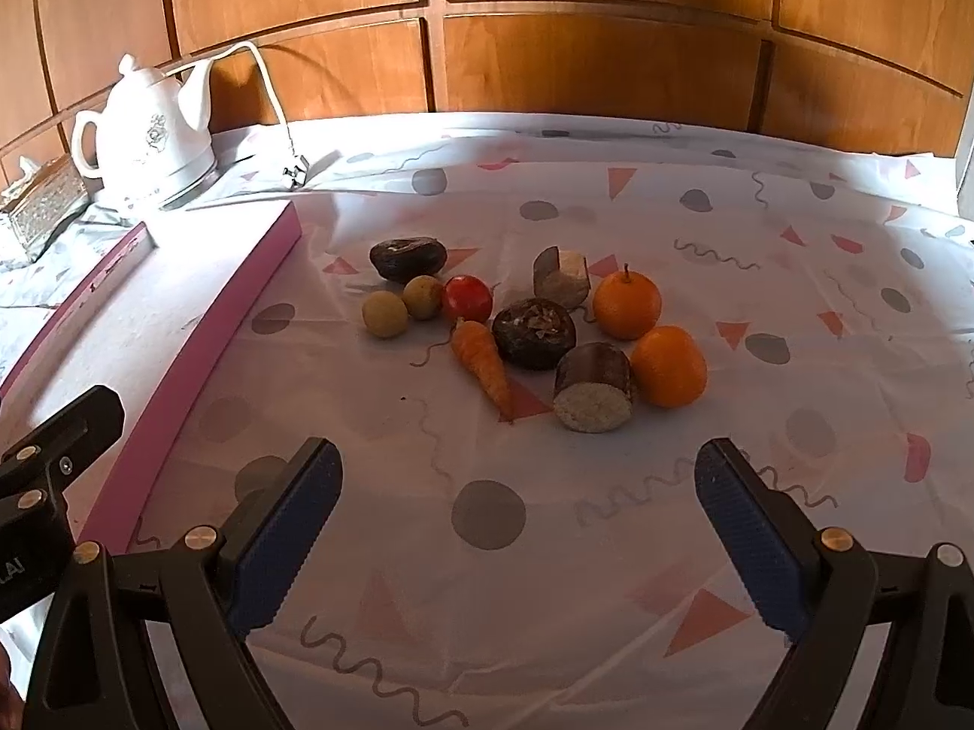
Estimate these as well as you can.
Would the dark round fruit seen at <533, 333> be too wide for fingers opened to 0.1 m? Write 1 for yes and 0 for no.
0
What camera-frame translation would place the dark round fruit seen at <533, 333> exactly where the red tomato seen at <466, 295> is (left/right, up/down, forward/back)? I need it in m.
Left by 0.036 m, then up by 0.019 m, then forward by 0.024 m
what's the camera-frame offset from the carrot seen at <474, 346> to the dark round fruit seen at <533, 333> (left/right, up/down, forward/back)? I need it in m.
Right by 0.029 m, then up by 0.007 m, then forward by 0.001 m
